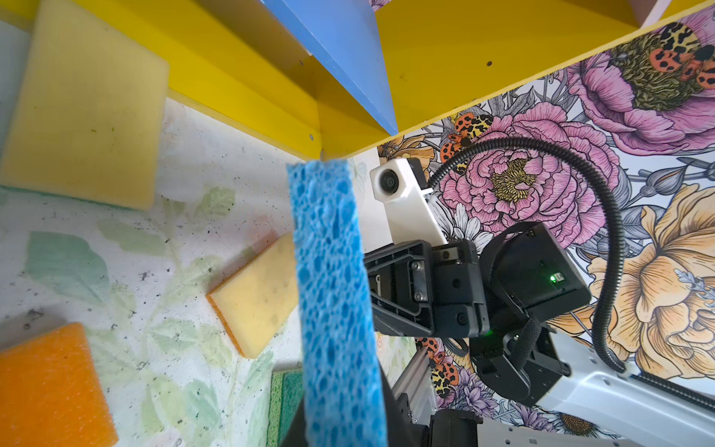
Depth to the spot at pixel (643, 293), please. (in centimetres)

Roughly 55.1 centimetres from the viewpoint.

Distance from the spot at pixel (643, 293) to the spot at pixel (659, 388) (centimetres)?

Best guess: 38.8 centimetres.

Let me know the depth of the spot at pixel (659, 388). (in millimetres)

275 millimetres from the camera.

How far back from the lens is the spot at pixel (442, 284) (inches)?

7.8 inches.

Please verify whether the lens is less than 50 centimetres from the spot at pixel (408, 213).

yes

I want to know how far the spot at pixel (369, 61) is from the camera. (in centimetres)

It's about 33.2 centimetres away.

